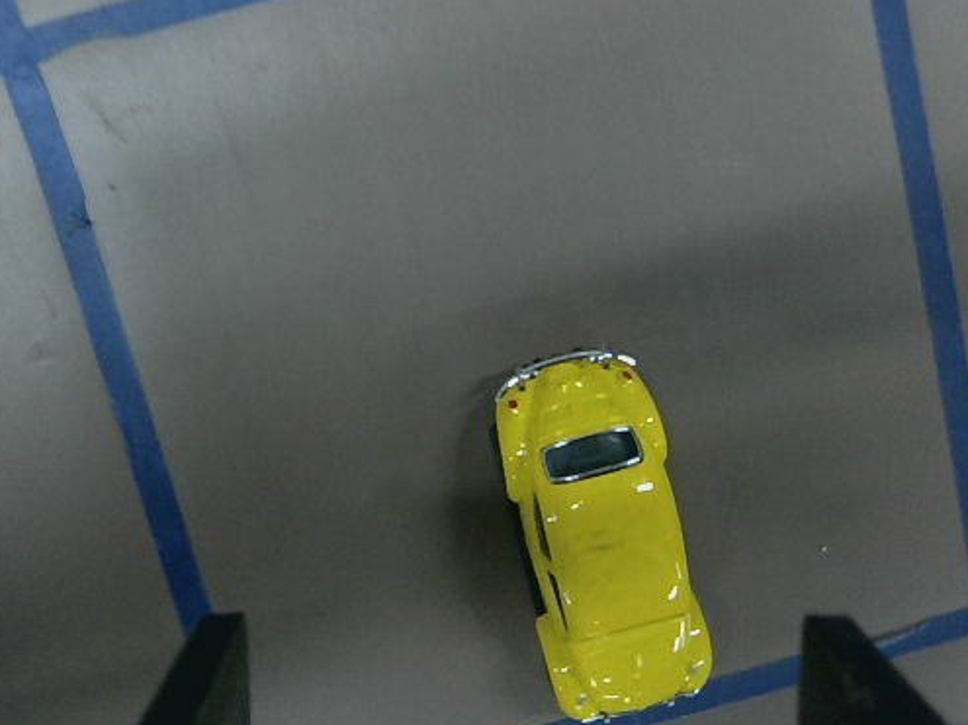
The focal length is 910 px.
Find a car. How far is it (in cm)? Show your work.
Pixel: (581, 436)
Endpoints: (561, 355), (640, 710)
Size in the image = sqrt((640 - 561)**2 + (710 - 355)**2) = 364 px
True size ~ 10.5 cm
Distance from the camera = focal length * true size / size in the image = 910 * 10.5 / 364 = 26.2 cm
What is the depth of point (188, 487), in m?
0.269
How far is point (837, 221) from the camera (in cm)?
26.8
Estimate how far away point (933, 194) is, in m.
0.268
